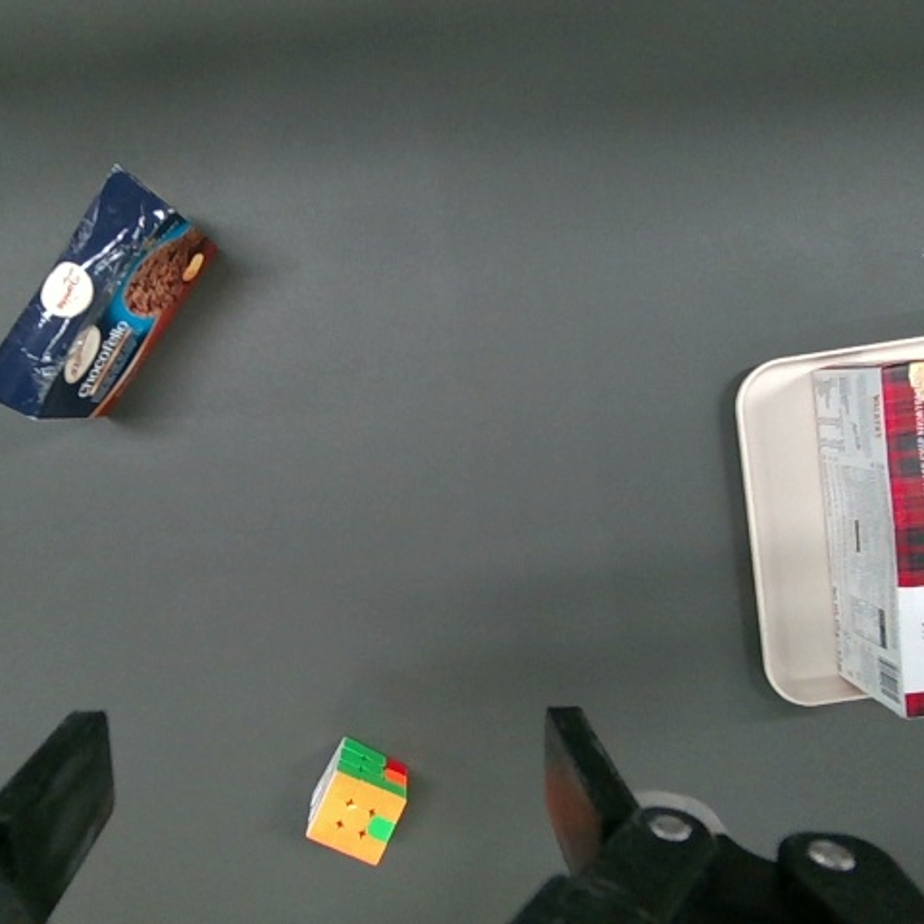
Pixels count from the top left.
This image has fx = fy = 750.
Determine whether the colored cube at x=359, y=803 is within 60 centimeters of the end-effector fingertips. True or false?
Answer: True.
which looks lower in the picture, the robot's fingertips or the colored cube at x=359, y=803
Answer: The colored cube at x=359, y=803.
